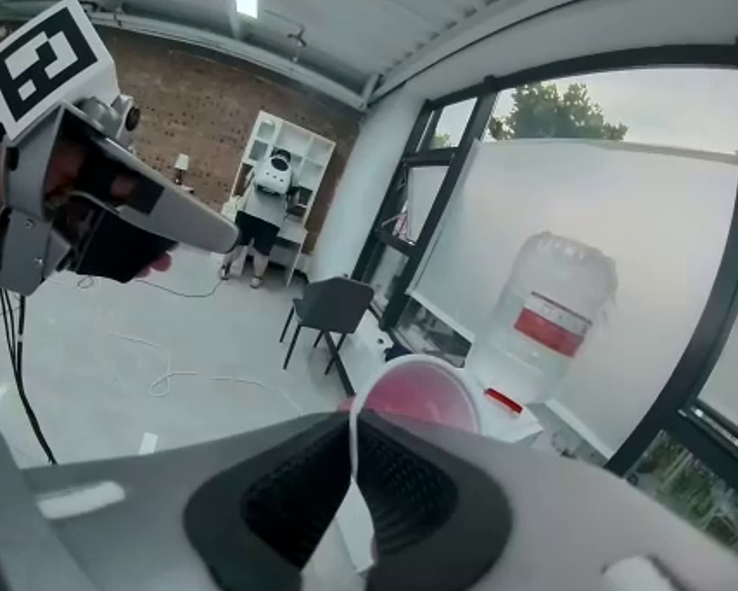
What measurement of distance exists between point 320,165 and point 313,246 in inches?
43.69

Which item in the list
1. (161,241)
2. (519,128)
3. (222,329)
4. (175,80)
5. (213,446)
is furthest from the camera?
(175,80)

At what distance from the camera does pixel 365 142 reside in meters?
2.835

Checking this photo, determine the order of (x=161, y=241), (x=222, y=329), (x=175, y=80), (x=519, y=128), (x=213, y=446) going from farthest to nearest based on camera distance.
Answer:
(x=175, y=80) > (x=222, y=329) > (x=519, y=128) > (x=161, y=241) > (x=213, y=446)

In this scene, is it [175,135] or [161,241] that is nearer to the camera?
[161,241]

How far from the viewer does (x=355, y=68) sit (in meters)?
2.519

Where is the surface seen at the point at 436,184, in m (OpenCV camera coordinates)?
(0.589, -0.955, 2.112)

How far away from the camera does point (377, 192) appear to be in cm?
259.7

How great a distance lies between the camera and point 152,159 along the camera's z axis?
238.5 cm

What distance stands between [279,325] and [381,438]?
2.309 metres

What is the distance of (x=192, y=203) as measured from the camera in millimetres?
128

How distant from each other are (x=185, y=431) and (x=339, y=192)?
302.7cm

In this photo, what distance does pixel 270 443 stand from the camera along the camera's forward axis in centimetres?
7.7

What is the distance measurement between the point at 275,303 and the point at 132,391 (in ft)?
5.458

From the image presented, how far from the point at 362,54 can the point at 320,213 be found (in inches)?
79.89

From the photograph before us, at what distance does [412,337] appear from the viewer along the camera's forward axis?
6.598 feet

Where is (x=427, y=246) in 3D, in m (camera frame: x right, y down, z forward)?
(0.446, -0.369, 1.931)

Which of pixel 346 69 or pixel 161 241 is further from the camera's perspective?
pixel 346 69

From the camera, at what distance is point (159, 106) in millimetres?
2157

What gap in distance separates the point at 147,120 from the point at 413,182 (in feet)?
10.819

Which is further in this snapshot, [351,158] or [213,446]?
[351,158]

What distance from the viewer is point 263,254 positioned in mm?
2613

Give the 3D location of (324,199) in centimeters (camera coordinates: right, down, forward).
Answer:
(-60.4, -130.2, 336.7)
